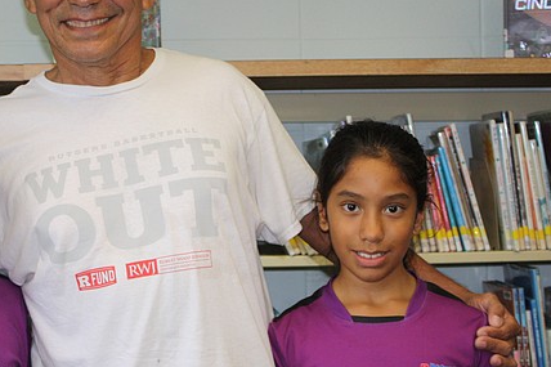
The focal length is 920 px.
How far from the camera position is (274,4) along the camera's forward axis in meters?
3.10

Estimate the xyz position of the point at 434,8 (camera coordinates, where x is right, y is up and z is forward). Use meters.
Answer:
(0.53, 0.59, 3.19)

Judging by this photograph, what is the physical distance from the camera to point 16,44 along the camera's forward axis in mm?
2978

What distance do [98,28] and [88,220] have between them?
37cm

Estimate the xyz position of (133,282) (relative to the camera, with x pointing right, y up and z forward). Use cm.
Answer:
(-26, -18, 165)

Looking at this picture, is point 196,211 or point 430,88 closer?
point 196,211

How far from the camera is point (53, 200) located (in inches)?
67.1

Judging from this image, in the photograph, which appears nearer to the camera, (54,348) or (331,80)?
(54,348)

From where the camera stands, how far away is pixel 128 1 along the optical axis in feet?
5.87

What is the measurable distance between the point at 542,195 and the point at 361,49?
77 cm

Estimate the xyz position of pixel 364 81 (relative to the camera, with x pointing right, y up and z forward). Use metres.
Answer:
(0.27, 0.31, 2.89)

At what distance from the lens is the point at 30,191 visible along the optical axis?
1730mm

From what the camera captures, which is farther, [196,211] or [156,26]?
[156,26]

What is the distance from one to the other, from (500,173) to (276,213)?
1098mm

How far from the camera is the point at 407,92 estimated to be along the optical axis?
3108 mm

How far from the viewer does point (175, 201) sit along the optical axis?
171cm

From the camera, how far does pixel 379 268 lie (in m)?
1.86

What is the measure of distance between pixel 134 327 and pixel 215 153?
37 centimetres

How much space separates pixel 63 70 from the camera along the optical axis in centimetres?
184

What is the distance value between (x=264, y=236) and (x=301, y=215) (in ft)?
0.32

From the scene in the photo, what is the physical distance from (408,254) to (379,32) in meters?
1.30
